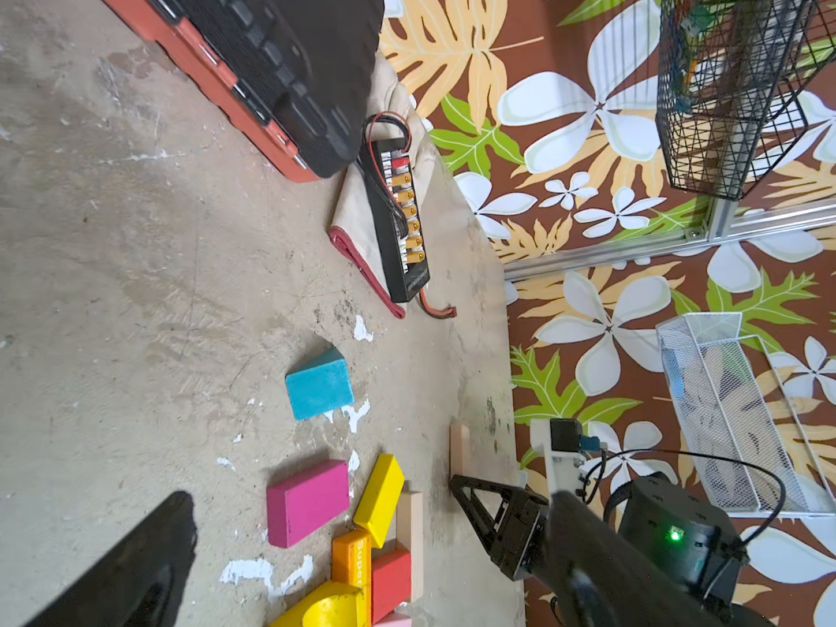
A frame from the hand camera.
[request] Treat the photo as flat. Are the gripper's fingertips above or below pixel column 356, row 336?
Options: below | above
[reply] below
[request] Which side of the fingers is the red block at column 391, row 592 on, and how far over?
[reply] right by 1.6 cm
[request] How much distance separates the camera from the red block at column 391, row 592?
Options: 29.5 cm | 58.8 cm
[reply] 29.5 cm
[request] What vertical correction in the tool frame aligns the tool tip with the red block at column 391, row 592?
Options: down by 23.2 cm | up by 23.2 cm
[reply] down by 23.2 cm
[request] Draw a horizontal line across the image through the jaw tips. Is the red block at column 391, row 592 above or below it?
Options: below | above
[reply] below
